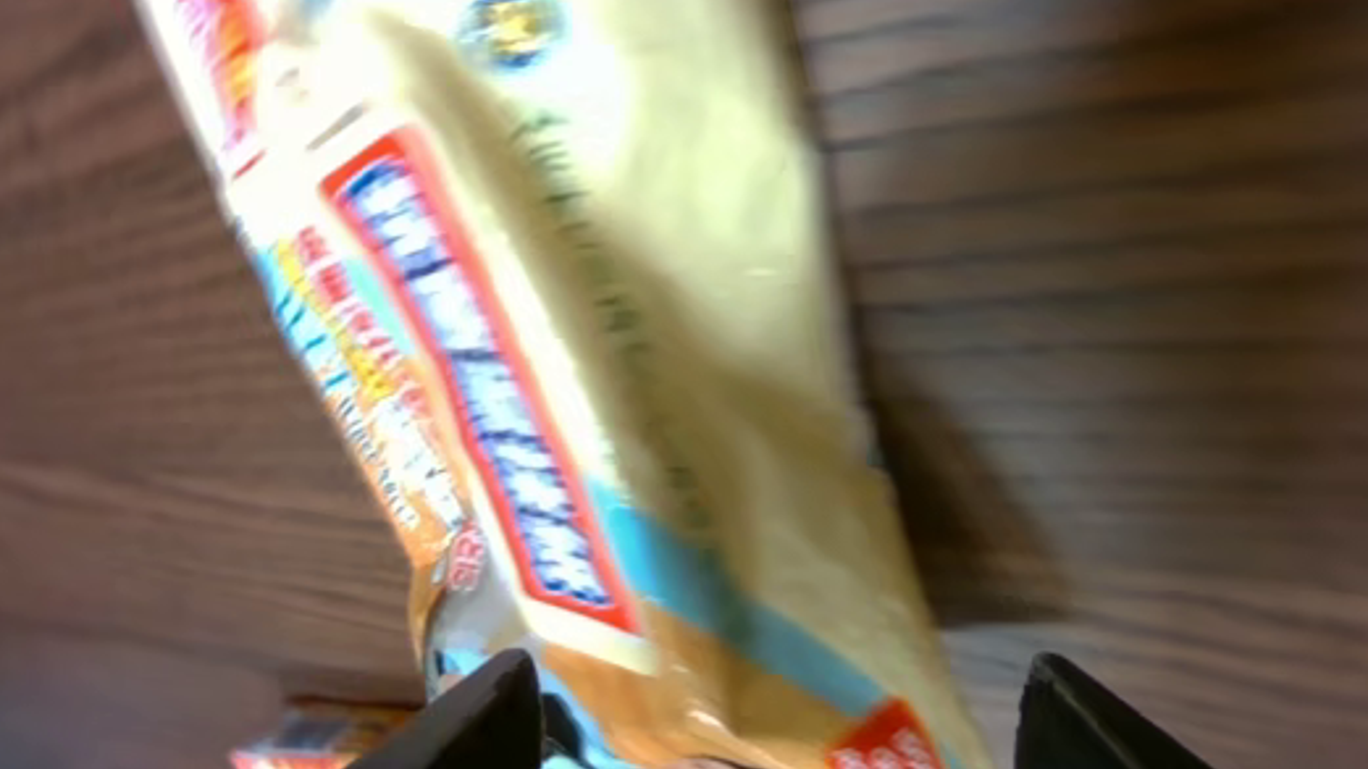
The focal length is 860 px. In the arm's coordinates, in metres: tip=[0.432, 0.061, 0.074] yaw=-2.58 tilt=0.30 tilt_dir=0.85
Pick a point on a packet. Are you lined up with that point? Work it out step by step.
Packet: at (487, 90)
Going straight down, the gripper lands at: (896, 375)
Error right in the image ≈ -0.058 m
Error up in the image ≈ 0.054 m
Image right, in the arm's axes = (cos(yaw), sin(yaw)) = (cos(-2.58), sin(-2.58)) = (-0.846, -0.533)
Image up, in the arm's axes = (-sin(yaw), cos(yaw)) = (0.533, -0.846)
Move = error right * image right + error up * image up = -0.058 * (-0.846, -0.533) + 0.054 * (0.533, -0.846) = (0.078, -0.015) m
Goal = tip + move = (0.432, 0.061) + (0.078, -0.015) = (0.510, 0.046) m
Length of the move = sqrt(0.078^2 + (-0.015)^2) = 0.079 m
Lined up (within 0.02 m)? 0.079 >= 0.02, so no
